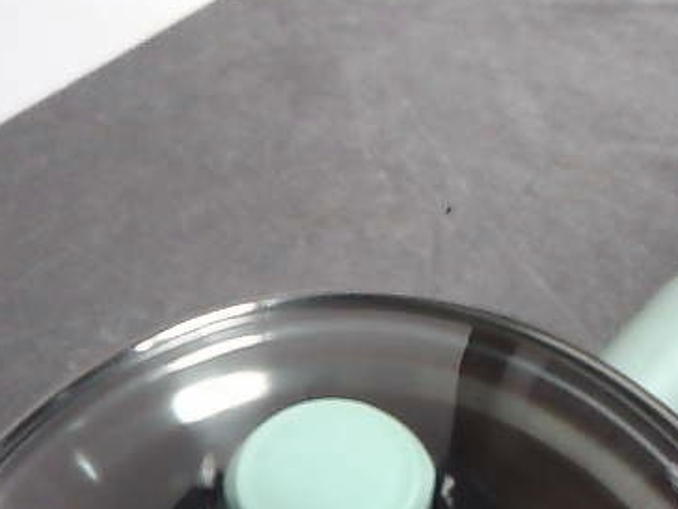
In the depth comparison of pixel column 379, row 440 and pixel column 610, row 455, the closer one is pixel column 379, row 440.
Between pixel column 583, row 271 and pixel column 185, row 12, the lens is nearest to pixel column 583, row 271.
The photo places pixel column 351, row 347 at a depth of 19.8 cm.
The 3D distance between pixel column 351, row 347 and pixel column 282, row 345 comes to 1.6 cm.
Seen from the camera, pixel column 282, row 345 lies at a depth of 19.8 cm.
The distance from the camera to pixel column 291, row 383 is 19.6 cm.
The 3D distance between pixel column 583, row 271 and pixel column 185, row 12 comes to 38.5 cm.
